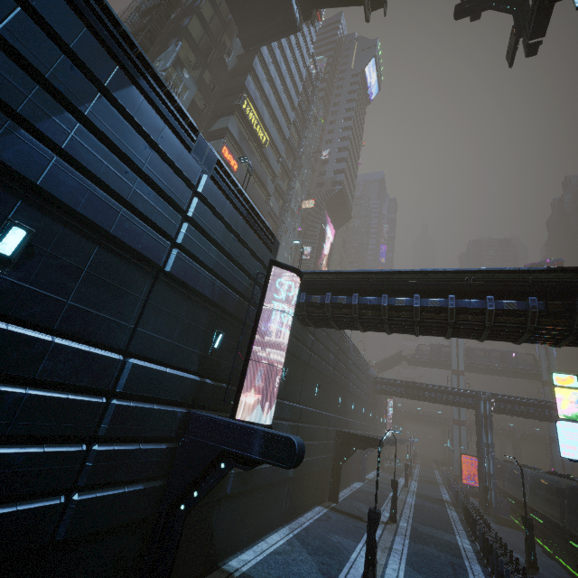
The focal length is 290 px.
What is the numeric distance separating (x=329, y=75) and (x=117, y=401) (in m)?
80.3

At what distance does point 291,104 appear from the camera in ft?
125

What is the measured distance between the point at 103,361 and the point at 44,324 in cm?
137

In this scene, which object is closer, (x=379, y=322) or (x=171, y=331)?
(x=171, y=331)

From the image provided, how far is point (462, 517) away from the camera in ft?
83.0

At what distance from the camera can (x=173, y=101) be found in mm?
8703

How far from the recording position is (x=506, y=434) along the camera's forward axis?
231 feet

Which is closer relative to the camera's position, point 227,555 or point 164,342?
point 164,342

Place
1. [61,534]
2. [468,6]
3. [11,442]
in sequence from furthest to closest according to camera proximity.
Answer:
[468,6], [61,534], [11,442]

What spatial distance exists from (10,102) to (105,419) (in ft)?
20.8

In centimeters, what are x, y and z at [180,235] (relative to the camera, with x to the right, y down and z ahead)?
(-316, -156, 839)

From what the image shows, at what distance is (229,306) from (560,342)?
13157mm

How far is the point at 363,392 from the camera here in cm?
3403

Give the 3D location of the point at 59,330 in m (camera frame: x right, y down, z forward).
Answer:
(-4.60, 0.82, 5.79)

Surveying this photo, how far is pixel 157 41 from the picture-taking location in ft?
75.2

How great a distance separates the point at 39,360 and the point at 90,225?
2.84 metres

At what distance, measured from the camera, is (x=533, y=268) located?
10.7m

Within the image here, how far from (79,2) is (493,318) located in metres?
15.5

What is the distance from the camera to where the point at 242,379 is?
10.5 meters

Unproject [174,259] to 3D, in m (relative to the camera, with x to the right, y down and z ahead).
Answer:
(-3.22, -0.83, 8.14)

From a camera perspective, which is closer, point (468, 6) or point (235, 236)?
point (235, 236)

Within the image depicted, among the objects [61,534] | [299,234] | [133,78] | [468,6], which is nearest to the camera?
[61,534]

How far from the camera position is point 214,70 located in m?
28.3
